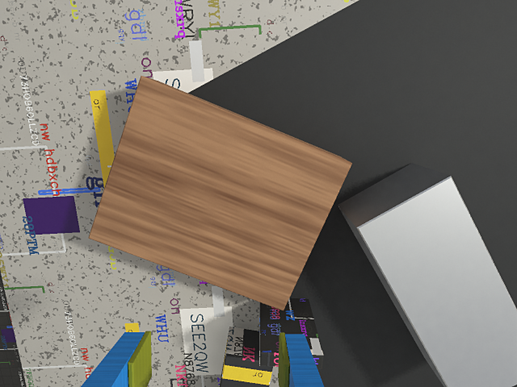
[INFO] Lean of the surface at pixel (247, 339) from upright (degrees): 0°
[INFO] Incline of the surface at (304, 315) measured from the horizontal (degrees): 90°
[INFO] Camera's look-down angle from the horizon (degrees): 78°
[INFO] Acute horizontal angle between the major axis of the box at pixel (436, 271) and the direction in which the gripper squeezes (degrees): 58°
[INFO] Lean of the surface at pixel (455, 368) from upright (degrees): 90°
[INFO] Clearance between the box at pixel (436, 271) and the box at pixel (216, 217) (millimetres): 15mm
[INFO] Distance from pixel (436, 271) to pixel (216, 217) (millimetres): 147mm
